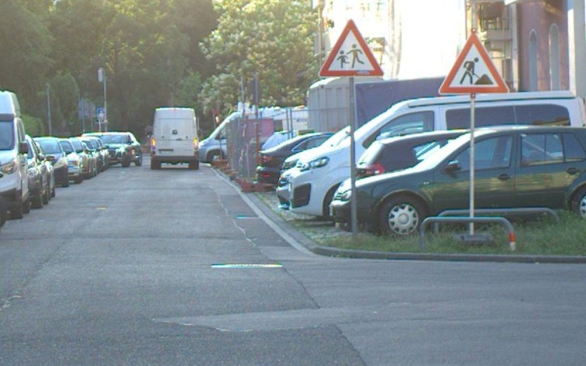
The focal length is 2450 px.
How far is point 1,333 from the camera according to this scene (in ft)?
61.4

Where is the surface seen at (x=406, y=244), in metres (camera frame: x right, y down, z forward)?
(1.40, 0.75, 30.27)

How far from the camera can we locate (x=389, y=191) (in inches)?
1255

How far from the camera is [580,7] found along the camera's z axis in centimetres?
5445

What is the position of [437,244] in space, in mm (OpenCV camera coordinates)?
(1777, 752, 30109)

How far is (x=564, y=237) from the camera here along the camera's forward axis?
29.5 meters

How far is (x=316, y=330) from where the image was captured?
60.2 ft

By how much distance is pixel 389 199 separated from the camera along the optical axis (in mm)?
31760

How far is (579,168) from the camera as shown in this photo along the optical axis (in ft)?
105

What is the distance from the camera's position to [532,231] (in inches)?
1221

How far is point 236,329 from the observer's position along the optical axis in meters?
18.4
